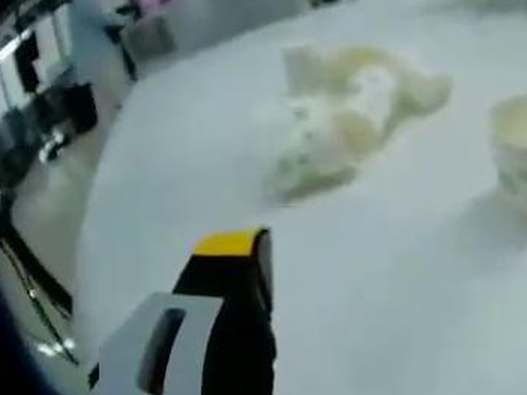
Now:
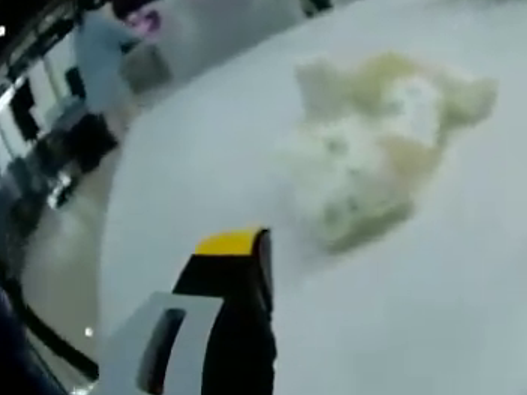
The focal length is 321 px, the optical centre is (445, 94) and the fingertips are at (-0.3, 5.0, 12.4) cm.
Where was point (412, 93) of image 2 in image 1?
[372, 80]
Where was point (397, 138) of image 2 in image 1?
[352, 115]
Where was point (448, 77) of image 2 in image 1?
[408, 70]
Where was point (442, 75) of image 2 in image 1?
[403, 68]
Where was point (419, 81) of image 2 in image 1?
[381, 70]
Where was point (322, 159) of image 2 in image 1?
[287, 125]
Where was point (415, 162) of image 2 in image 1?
[364, 140]
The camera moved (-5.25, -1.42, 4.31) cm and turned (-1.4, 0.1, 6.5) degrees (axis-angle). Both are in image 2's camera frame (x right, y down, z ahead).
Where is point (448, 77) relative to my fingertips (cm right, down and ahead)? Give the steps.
In image 1: (408, 70)
Lens distortion: small
Without the rotation = (408, 70) rotated by (1.4, -0.1, -6.5) degrees = (404, 66)
Disparity in x = 404 − 448 = -44 px
Pixels from centre = 404 − 445 = -41 px
Depth = (focal length × move right − pixels from centre × move ahead) / disparity = (321 × (-5.25) − (-41) × 4.31) / (-44) = (-1685.25 − (-176.71)) / (-44) = -1508.54 / (-44) = 34.3 cm
Right of the camera = (x − centre x) × depth / focal length = (448 − 445) × 34.3 / 321 = 0.3 cm
Down from the camera = (y − centre y) × depth / focal length = (77 − 94) × 34.3 / 321 = -1.8 cm
Offset = (right, down, depth) − fingertips = (0.3, -1.8, 34.3) − (-0.3, 5.0, 12.4) = (0.6, -6.8, 21.9) cm
Between the fingers? no
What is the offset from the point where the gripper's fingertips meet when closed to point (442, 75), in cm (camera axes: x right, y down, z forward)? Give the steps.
In image 1: (403, 68)
Lens distortion: small
Without the rotation = (403, 68) rotated by (1.4, -0.1, -6.5) degrees = (399, 65)
Disparity in x = 399 − 442 = -43 px
Pixels from centre = 399 − 445 = -46 px
Depth = (focal length × move right − pixels from centre × move ahead) / disparity = (321 × (-5.25) − (-46) × 4.31) / (-43) = (-1685.25 − (-198.26)) / (-43) = -1486.99 / (-43) = 34.6 cm
Right of the camera = (x − centre x) × depth / focal length = (442 − 445) × 34.6 / 321 = -0.3 cm
Down from the camera = (y − centre y) × depth / focal length = (75 − 94) × 34.6 / 321 = -2.0 cm
Offset = (right, down, depth) − fingertips = (-0.3, -2.0, 34.6) − (-0.3, 5.0, 12.4) = (0.0, -7.0, 22.2) cm
Between the fingers? no
